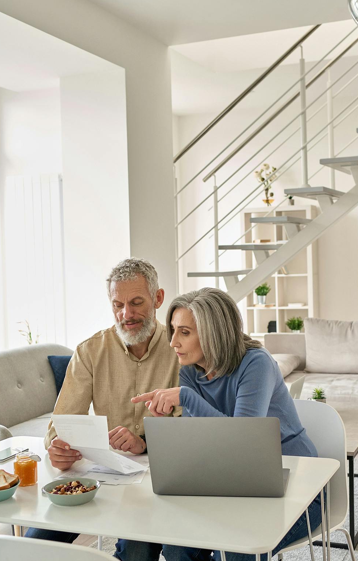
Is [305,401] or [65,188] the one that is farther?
[65,188]

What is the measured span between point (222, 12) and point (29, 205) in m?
2.23

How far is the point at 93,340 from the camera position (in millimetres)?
2341

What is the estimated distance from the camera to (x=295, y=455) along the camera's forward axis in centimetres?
201

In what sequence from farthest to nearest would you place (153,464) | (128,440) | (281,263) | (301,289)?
(301,289) > (281,263) > (128,440) > (153,464)

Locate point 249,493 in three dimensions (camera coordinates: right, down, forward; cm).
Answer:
(16, 49, 155)

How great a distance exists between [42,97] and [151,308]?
3.48 m

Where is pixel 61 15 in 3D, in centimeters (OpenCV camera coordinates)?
(-64, -144, 366)

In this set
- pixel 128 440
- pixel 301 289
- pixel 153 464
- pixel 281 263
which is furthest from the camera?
pixel 301 289

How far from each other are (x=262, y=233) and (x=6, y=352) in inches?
155

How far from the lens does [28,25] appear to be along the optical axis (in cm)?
342

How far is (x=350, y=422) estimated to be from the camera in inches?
142

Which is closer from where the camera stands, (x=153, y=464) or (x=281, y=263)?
(x=153, y=464)

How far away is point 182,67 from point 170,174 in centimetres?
150

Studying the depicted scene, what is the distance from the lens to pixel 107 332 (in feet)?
7.74

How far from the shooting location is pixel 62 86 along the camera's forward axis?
4.47 m

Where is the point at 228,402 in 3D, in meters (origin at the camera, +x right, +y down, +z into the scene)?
(0.15, 0.36, 2.01)

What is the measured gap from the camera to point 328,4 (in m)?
4.10

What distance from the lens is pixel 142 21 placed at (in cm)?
425

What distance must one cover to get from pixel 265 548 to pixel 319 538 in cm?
131

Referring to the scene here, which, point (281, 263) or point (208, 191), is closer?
point (281, 263)

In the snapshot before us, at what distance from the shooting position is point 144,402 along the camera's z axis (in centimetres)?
223

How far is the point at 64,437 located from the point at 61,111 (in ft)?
10.7
